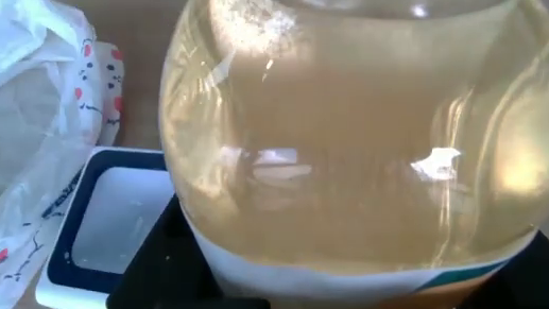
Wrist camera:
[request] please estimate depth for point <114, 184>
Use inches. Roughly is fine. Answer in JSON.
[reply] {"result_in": 9}
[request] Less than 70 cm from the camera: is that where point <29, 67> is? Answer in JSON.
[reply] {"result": true}
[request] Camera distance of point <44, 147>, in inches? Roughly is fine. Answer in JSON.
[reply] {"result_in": 12}
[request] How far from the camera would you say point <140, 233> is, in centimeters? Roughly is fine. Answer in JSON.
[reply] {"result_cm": 22}
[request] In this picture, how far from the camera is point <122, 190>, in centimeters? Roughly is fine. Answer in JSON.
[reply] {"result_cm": 24}
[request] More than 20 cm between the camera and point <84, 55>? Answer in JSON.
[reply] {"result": true}
